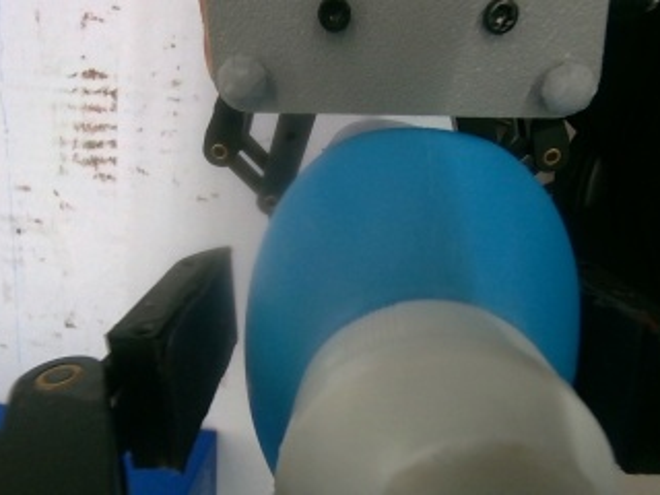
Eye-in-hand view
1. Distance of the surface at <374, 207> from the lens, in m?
Roughly 0.093 m.
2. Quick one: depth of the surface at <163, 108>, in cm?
Roughly 30.8 cm from the viewpoint.
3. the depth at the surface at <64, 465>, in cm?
The camera is 5.0 cm from the surface at <64, 465>.
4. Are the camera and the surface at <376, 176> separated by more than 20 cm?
No
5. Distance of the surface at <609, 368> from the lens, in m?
About 0.076 m from the camera.
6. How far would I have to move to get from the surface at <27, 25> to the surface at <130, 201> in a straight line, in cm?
I'd say 12.9 cm.
